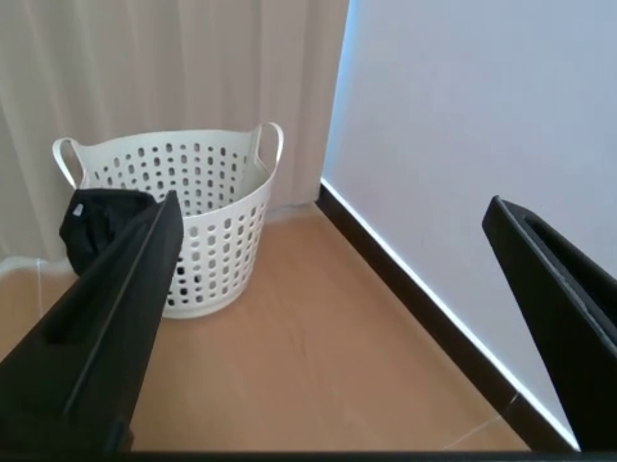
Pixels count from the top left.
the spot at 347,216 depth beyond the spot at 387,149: 23 centimetres
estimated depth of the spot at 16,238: 102 centimetres
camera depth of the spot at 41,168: 93 centimetres
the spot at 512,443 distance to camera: 83 centimetres
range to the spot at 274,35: 98 centimetres
